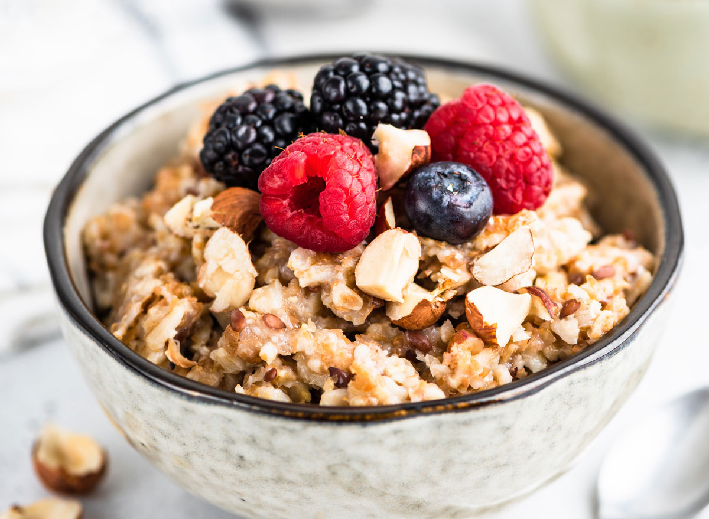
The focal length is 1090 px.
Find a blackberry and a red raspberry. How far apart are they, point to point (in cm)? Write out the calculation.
Blackberry: pixel (370, 95), depth ≈ 20.4 cm
Red raspberry: pixel (493, 146), depth ≈ 20.5 cm
Difference in the image plane ≈ 2.5 cm
Depth difference = 20.5 - 20.4 = 0.1 cm
Distance = √(difference in the image plane² + depth difference²) = √(2.5² + 0.1²) = 2.5 cm
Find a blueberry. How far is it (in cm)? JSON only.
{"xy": [447, 201], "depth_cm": 19.2}
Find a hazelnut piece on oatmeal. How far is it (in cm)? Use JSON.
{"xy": [227, 271], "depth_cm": 19.7}
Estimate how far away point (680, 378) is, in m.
0.248
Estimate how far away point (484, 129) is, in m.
0.205
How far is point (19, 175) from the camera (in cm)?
28.2
